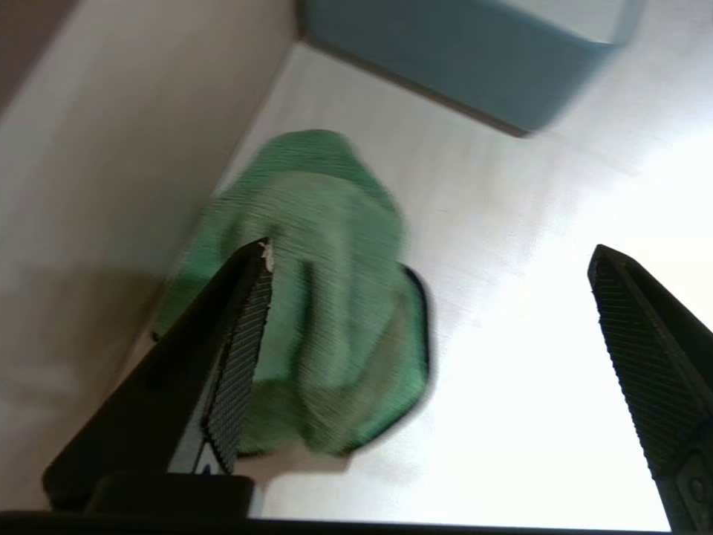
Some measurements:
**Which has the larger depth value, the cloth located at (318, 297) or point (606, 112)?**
point (606, 112)

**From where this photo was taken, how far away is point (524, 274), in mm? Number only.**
282

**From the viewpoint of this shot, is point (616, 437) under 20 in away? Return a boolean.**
true

